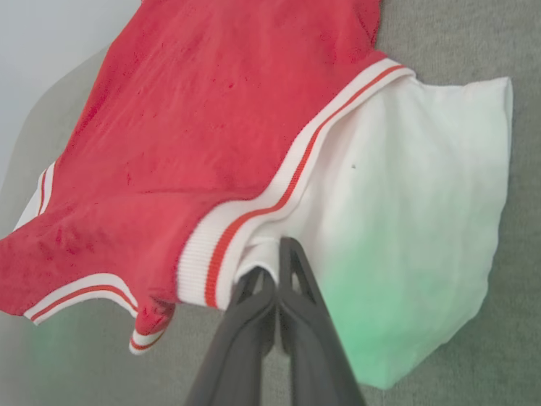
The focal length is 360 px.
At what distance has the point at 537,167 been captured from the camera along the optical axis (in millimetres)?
150

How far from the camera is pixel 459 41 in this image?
183mm

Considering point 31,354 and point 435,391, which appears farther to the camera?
point 31,354

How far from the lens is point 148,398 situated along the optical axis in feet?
0.929

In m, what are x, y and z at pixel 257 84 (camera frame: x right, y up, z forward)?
(-0.008, 0.073, 0.218)

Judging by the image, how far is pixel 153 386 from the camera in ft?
0.924

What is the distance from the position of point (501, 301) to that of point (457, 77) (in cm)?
11.0

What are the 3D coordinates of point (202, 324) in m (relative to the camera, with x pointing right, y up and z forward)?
(-0.047, -0.085, 0.255)

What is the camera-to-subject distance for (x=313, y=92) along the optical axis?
7.60 inches

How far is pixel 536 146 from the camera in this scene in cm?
15.1

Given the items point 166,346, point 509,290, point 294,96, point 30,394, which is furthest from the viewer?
point 30,394

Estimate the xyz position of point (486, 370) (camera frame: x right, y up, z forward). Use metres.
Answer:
(0.090, -0.070, 0.151)

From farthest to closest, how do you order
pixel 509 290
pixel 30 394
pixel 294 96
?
pixel 30 394 > pixel 294 96 > pixel 509 290

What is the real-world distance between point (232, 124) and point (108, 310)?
8.79 inches

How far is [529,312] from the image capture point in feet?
0.474

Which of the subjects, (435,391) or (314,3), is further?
(314,3)

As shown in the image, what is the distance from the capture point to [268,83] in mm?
213

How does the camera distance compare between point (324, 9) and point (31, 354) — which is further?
point (31, 354)

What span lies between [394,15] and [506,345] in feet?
0.605

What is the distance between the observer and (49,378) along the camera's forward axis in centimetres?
39.6

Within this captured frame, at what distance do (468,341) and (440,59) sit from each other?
140 mm

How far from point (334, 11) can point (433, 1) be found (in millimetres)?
56

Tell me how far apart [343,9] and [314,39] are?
0.025 meters
